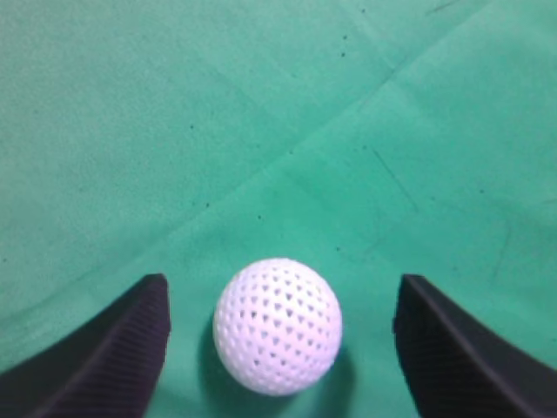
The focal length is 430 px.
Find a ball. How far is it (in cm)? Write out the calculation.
Position in the image: (277, 326)
Opposite edges: (278, 258), (278, 395)
Apparent span = 395 - 258 = 137 px
True span: about 3.9 cm
Distance = focal length * true span / apparent span = 430 * 3.9 / 137 = 12.2 cm
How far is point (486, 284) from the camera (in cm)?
17.2
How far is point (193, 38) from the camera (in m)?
0.16
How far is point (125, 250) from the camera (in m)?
0.15
